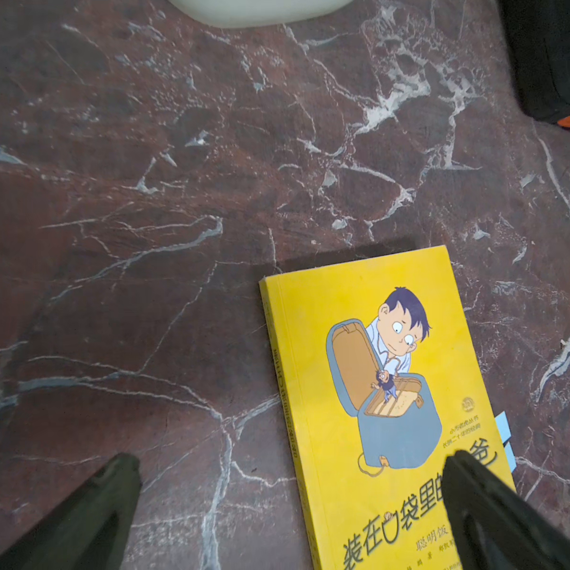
Q: how far are the fingertips from the yellow cover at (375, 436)?
Answer:
Around 4.7 inches.
